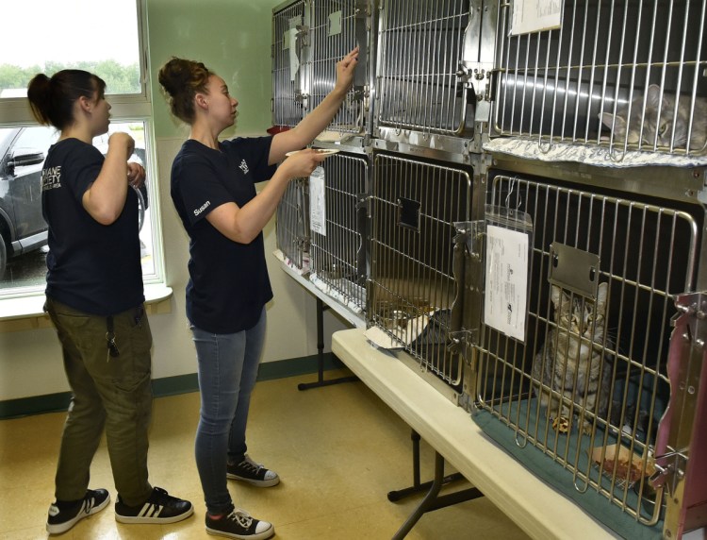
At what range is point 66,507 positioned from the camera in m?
2.21

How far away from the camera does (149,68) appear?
2.93 metres

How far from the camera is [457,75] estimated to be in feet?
4.52

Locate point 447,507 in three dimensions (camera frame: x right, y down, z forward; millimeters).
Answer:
(330, 834, 2260)

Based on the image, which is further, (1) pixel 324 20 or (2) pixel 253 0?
(2) pixel 253 0

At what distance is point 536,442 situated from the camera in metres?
1.25

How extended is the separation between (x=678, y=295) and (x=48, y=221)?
71.2 inches

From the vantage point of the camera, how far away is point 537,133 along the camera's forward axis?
4.09ft

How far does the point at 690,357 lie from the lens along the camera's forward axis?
2.93ft

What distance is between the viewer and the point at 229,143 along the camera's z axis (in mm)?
2084

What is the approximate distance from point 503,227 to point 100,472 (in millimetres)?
2028

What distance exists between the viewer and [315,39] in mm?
2357

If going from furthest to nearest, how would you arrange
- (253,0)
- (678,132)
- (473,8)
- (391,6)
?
(253,0), (391,6), (473,8), (678,132)

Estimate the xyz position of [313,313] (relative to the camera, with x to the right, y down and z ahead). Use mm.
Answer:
(-214, 234, 3424)

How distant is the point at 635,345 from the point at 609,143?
0.68m

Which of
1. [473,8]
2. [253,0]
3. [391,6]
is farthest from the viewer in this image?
[253,0]

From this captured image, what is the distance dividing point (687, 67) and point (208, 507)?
188 cm

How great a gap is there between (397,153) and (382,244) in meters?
0.28

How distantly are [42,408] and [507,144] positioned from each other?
2.68m

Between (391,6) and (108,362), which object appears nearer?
(391,6)

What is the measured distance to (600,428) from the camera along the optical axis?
1.30 metres

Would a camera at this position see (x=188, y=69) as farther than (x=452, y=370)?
Yes

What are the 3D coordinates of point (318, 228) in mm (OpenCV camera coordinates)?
(-130, -151, 2365)
